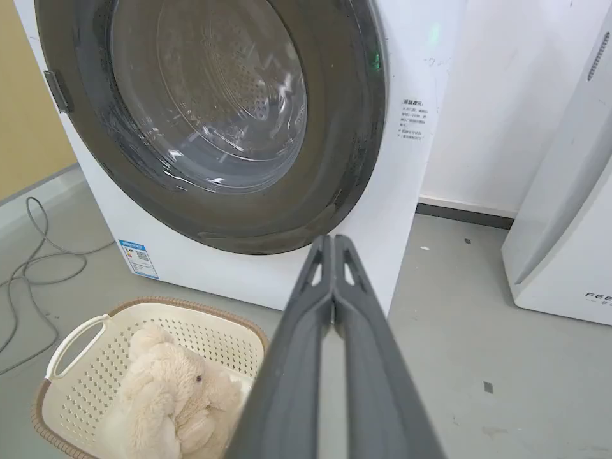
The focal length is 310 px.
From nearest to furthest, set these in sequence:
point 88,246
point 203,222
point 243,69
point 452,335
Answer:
point 243,69, point 203,222, point 452,335, point 88,246

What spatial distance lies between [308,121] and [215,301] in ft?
1.676

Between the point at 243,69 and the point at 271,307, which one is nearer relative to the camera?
the point at 243,69

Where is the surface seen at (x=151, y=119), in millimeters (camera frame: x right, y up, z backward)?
(-247, 177, -517)

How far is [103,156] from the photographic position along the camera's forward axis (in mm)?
523

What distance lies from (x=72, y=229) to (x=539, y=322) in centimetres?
129.6

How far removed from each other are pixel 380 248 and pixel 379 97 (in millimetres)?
256

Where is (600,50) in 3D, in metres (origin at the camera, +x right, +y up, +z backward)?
(0.499, 0.306, -0.481)

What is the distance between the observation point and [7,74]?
91.8 centimetres

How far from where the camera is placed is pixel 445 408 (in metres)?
0.551

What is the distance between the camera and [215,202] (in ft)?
1.666

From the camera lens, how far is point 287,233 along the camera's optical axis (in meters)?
0.470

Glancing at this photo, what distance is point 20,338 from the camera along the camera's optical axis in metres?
0.688

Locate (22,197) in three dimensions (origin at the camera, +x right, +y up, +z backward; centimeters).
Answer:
(-91.5, 10.2, -104.7)

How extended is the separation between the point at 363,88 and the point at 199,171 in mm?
331

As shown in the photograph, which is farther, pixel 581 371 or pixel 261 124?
pixel 581 371

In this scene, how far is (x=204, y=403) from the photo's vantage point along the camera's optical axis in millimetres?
433

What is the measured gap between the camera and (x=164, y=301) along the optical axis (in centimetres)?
56.7

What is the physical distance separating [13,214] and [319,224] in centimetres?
112.4

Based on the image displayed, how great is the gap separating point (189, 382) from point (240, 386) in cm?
10.3

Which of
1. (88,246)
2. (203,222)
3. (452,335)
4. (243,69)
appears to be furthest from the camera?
(88,246)

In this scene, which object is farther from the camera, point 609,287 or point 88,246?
point 88,246

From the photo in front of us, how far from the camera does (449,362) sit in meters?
0.621
